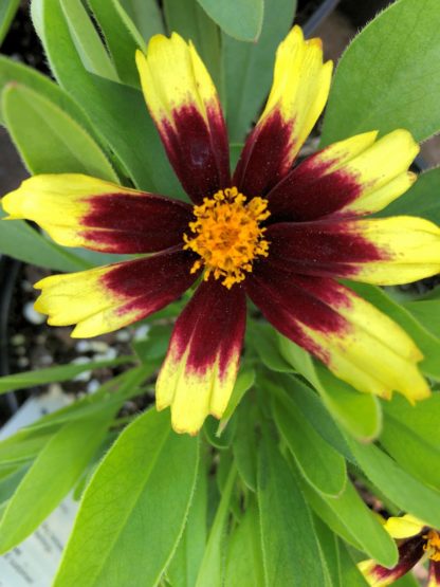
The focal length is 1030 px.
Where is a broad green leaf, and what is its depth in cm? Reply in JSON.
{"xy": [310, 450], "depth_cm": 13.4}
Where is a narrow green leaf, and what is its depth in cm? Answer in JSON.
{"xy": [217, 539], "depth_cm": 13.6}
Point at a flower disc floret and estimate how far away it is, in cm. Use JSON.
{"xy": [227, 235], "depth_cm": 12.5}
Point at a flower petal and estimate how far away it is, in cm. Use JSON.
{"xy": [340, 330], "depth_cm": 11.6}
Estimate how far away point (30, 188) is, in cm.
11.0
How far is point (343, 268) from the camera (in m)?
0.119
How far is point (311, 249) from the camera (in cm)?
12.3
